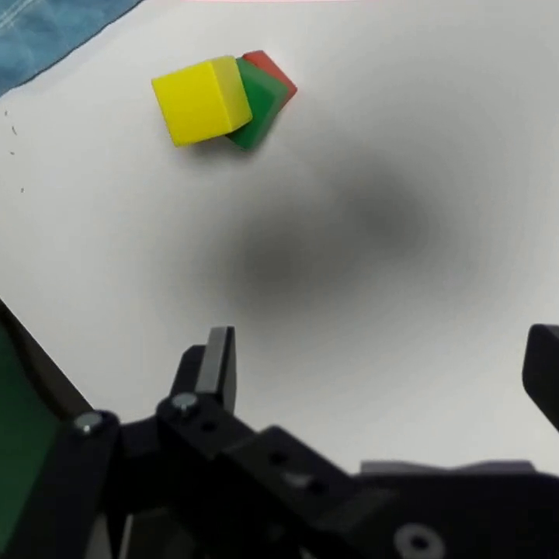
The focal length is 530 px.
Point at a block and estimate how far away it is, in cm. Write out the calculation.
Location: (202, 98)
Opposite edges: (163, 114), (243, 88)
Apparent size = √((243 − 163)² + (114 − 88)²) = 84 px
Physical size ≈ 6.1 cm
Depth = focal length × physical size ÷ apparent size = 530 × 6.1 ÷ 84 = 38.5 cm
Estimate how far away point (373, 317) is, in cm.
57.7
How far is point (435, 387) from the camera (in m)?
0.594
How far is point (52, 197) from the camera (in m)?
0.632
